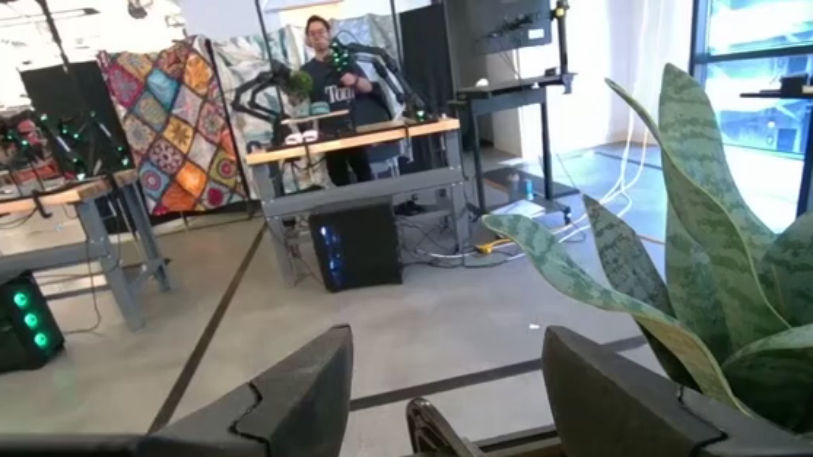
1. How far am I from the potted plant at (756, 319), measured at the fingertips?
I'd put it at 5.1in.
